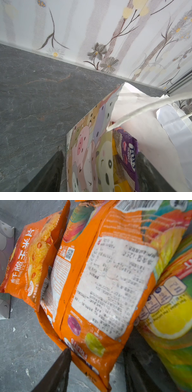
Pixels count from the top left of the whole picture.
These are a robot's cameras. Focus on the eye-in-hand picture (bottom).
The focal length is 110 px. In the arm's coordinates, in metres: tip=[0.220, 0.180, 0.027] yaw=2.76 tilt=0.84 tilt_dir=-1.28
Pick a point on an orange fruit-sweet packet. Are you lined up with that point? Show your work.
Orange fruit-sweet packet: pixel (104, 283)
Where the gripper would land if it went straight down: (95, 354)
Gap right in the image ≈ 0.021 m
Gap up in the image ≈ 0.053 m
Image right, in the arm's axes = (cos(yaw), sin(yaw)) = (cos(2.76), sin(2.76)) = (-0.928, 0.372)
Image up, in the arm's axes = (-sin(yaw), cos(yaw)) = (-0.372, -0.928)
Move = gap right × image right + gap up × image up = 0.021 × (-0.928, 0.372) + 0.053 × (-0.372, -0.928) = (-0.039, -0.041) m
New position = tip + move = (0.220, 0.180) + (-0.039, -0.041) = (0.181, 0.139) m
Length of the move = √((-0.039)² + (-0.041)²) = 0.057 m
Lined up (within 0.02 m)? 0.057 ≥ 0.02, so no
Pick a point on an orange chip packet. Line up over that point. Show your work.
Orange chip packet: pixel (31, 261)
Where the gripper would land if it went straight down: (95, 354)
Gap right in the image ≈ -0.094 m
Gap up in the image ≈ 0.098 m
Image right, in the arm's axes = (cos(yaw), sin(yaw)) = (cos(2.76), sin(2.76)) = (-0.928, 0.372)
Image up, in the arm's axes = (-sin(yaw), cos(yaw)) = (-0.372, -0.928)
Move = gap right × image right + gap up × image up = -0.094 × (-0.928, 0.372) + 0.098 × (-0.372, -0.928) = (0.051, -0.126) m
New position = tip + move = (0.220, 0.180) + (0.051, -0.126) = (0.271, 0.054) m
Length of the move = √(0.051² + (-0.126)²) = 0.136 m
Lined up to begin with (within 0.02 m)? 0.136 ≥ 0.02, so no
